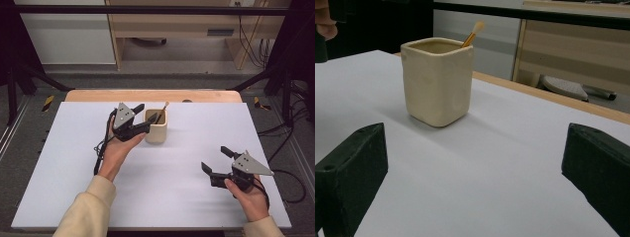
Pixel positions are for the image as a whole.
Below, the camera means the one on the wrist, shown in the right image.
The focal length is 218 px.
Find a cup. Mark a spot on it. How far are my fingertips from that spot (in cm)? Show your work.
Where the fingertips would meet: pixel (472, 132), depth: about 11.2 cm
Cup: pixel (437, 83), depth: about 27.0 cm
Ahead = object depth - fingertip depth = 27.0 - 11.2 = 15.8 cm
Right of the fingertips: about -3.1 cm
Down from the fingertips: about -5.1 cm
Straight-line distance = sqrt(ahead^2 + right^2 + down^2) = sqrt(15.8^2 + (-3.1)^2 + (-5.1)^2) = 16.9 cm
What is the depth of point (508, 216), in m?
0.196
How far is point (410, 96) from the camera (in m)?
0.312
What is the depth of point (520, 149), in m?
0.280
